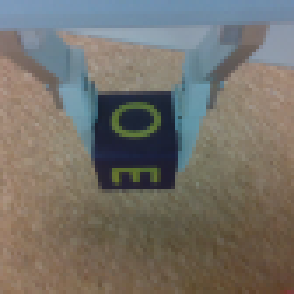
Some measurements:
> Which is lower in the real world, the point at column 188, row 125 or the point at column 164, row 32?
the point at column 164, row 32
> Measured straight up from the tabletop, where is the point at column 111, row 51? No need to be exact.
0 inches
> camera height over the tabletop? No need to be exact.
10 inches
